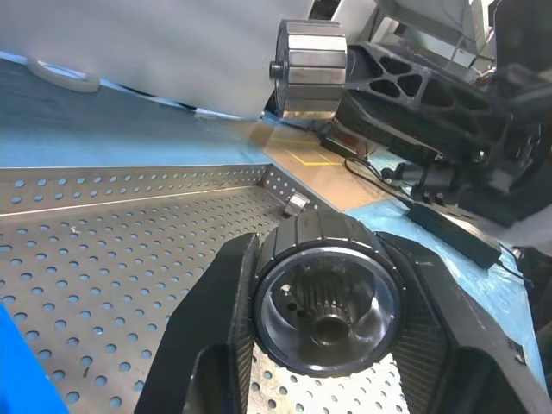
Depth reading at the metal roller at [327, 301] in cm? Tell me briefly. About 8.0 centimetres.
I'm trying to tell which is farther from the camera, the spot at [447, 303] or the small roller at [296, 203]. Tell me briefly. The small roller at [296, 203] sits farther back.
Along the viewing direction, how far away is the spot at [235, 16] in cm? Tell me briefly. Looks like 61.6 centimetres.
Let me know the depth of the spot at [166, 198]. (Unit: cm) Tell me briefly. It's 36.2 centimetres away.
How far does the camera sit from the spot at [373, 311] in cm? Tell me briefly. Close to 8.2 centimetres.
The spot at [401, 70] is how far from the camera in cm? Tell me briefly. 11.2 centimetres or so.
What's the z-distance of the spot at [280, 231] from the camera in cm? Tell me briefly. The camera is 9.0 centimetres from the spot at [280, 231].
Estimate the distance between the camera and the spot at [387, 330]. (Unit: cm) Tell me briefly. 7.9 centimetres.
